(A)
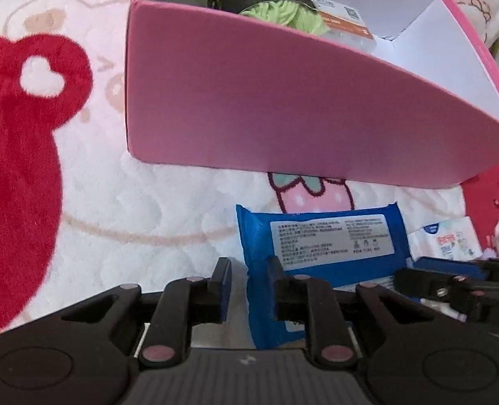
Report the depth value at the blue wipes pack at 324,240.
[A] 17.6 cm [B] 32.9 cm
A
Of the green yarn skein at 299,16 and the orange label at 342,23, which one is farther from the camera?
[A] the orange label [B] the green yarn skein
A
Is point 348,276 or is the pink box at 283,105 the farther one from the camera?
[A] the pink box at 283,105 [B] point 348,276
B
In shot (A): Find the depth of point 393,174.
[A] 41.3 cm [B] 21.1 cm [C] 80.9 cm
B
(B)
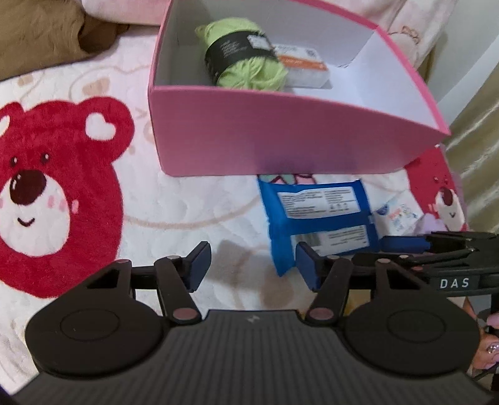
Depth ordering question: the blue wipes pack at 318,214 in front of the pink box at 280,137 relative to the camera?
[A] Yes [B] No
B
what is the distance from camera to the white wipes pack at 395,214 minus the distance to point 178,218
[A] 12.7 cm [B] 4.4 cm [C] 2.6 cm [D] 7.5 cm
B
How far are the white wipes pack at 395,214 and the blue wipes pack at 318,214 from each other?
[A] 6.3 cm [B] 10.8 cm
B
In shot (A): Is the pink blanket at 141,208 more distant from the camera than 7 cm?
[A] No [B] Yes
B
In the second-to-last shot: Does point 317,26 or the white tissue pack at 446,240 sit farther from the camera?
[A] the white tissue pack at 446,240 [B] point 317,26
A
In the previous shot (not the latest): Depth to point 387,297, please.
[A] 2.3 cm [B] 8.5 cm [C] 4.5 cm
B
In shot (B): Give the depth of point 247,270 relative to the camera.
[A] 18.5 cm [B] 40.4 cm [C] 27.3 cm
A
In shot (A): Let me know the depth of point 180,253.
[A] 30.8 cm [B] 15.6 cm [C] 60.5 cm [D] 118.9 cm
B
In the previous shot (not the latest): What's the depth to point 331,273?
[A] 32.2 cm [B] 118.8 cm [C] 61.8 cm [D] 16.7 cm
D
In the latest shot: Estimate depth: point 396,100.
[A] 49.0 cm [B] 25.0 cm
B
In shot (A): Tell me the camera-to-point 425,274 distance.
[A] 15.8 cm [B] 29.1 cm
A
